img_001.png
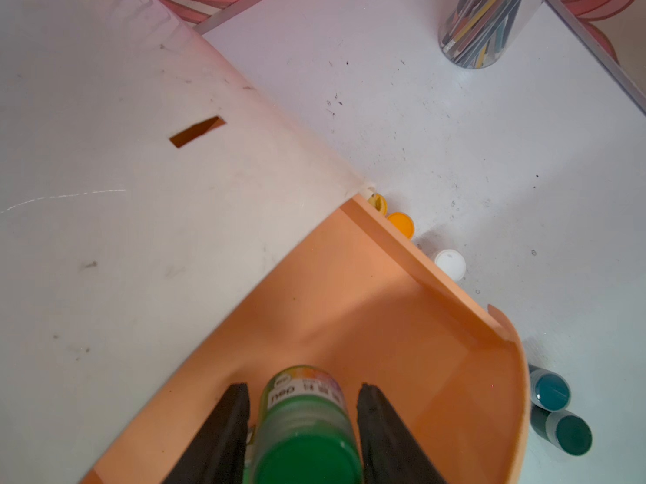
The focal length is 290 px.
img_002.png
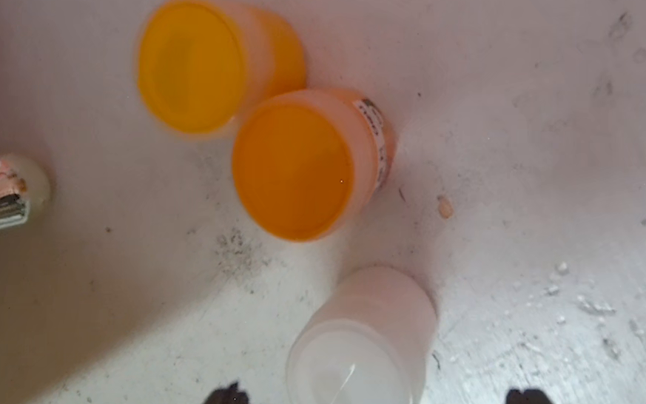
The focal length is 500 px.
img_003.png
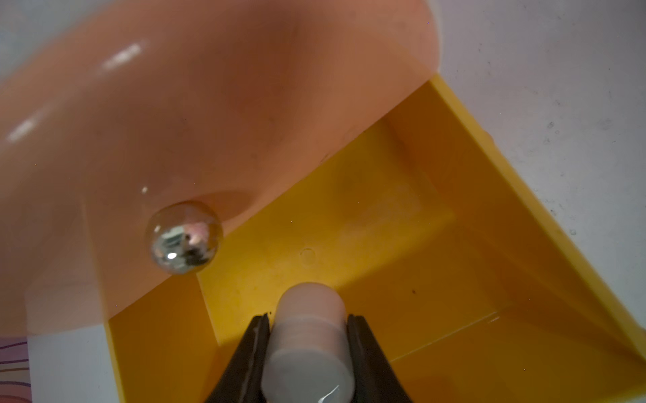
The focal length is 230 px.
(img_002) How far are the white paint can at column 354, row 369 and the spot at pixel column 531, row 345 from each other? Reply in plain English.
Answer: About 0.055m apart.
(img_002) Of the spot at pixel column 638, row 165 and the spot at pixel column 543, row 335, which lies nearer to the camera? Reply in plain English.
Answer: The spot at pixel column 638, row 165 is closest.
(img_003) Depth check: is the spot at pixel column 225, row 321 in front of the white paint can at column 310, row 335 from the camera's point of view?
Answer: nope
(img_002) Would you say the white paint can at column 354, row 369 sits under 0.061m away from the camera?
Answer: nope
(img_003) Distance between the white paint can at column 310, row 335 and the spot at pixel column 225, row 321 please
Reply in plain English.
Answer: Roughly 0.170m.
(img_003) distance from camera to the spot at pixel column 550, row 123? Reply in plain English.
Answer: Depth: 0.223m.
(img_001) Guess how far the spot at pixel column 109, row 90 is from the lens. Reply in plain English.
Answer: 0.108m or so.
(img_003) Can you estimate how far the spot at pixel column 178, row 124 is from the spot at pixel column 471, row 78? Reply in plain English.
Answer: About 0.306m, straight-line.
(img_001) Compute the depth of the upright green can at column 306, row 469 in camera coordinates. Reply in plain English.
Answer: Roughly 0.078m.
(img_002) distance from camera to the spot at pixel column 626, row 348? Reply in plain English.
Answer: The depth is 0.132m.
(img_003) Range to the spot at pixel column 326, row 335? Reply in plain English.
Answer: About 0.073m from the camera.
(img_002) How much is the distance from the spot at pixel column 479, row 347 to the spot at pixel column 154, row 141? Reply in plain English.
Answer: Around 0.121m.
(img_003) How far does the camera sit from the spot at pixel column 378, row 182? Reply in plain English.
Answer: 0.191m, roughly.
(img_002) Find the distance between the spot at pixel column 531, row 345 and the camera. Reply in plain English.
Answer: Roughly 0.142m.
